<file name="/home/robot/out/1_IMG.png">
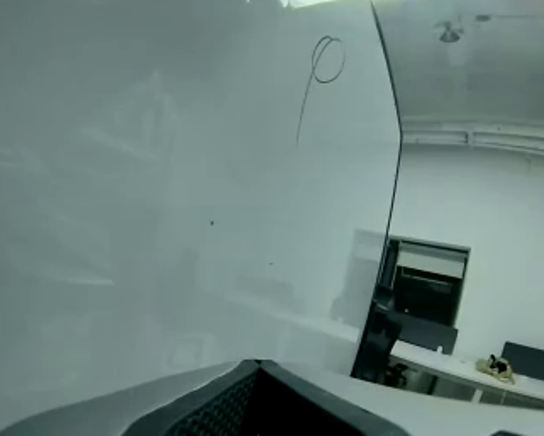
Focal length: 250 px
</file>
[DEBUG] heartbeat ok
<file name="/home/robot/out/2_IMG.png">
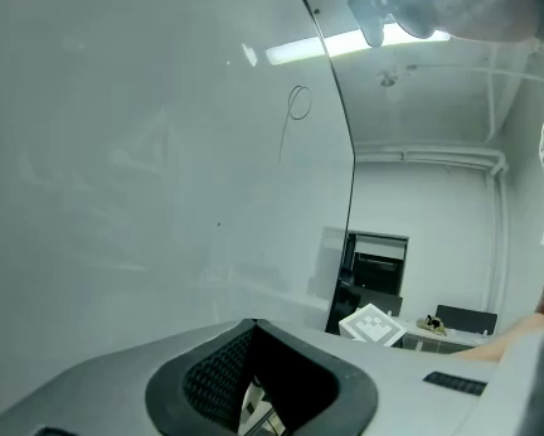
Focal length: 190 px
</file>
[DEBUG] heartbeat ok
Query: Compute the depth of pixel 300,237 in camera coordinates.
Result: 32 centimeters.
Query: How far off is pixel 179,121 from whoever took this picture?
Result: 11 centimeters.
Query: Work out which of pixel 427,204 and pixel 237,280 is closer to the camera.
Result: Pixel 237,280.
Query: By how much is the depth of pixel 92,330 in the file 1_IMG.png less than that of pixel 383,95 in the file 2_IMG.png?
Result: 201 centimeters.
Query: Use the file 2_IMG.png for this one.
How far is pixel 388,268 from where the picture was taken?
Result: 241 centimeters.
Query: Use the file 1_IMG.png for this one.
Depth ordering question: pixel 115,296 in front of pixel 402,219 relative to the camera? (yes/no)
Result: Yes.
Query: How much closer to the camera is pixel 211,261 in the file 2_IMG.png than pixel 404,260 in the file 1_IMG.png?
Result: 247 centimeters.
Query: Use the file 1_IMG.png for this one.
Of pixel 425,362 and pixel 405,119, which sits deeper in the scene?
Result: Pixel 405,119.
